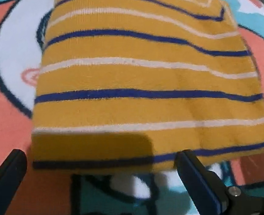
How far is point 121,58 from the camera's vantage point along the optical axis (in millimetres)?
118

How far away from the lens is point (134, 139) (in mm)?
113

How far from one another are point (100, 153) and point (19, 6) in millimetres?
201

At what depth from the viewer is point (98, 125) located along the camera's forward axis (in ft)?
0.35

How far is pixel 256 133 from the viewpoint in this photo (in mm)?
135

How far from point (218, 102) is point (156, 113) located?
54mm

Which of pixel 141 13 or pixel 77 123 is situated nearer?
pixel 77 123

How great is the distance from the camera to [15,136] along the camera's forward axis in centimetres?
13.7

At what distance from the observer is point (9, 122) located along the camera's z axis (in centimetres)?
13.9

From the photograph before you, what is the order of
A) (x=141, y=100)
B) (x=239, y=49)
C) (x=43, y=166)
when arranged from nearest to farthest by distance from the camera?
(x=43, y=166)
(x=141, y=100)
(x=239, y=49)

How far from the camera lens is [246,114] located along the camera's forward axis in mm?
139

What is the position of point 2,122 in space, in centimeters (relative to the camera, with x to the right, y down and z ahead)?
(-11.2, 1.5, 13.7)

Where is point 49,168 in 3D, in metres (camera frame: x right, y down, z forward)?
(-0.046, 0.035, 0.097)

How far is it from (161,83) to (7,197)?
0.376 feet

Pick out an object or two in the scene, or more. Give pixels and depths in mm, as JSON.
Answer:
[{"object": "folded mustard-yellow garment", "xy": [144, 75], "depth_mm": 121}]

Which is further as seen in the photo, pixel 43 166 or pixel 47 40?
pixel 47 40

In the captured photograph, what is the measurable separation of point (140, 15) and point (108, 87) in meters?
0.06

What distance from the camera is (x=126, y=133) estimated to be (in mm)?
112
